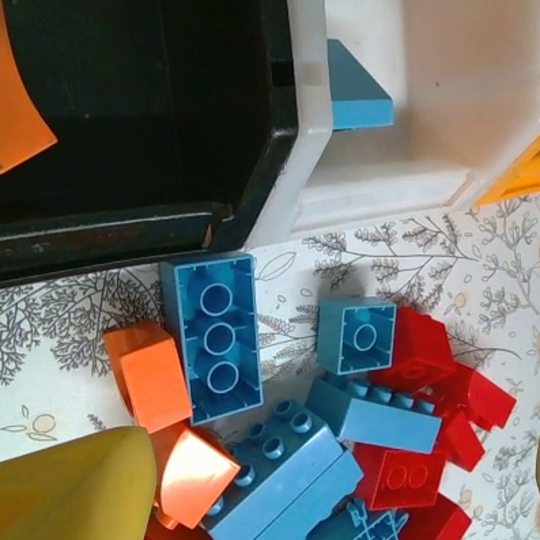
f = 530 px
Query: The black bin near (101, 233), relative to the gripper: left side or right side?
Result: Left
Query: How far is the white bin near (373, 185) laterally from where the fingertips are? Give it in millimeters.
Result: Right 12 mm
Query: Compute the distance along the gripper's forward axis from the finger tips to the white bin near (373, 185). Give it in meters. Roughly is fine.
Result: 0.13 m
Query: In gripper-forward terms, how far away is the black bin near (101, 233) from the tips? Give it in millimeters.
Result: 76 mm
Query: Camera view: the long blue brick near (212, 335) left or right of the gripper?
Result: Left
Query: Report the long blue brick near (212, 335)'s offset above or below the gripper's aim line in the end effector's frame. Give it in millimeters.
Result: Down 51 mm
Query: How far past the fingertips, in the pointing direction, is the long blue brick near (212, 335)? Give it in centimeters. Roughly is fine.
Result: 11 cm
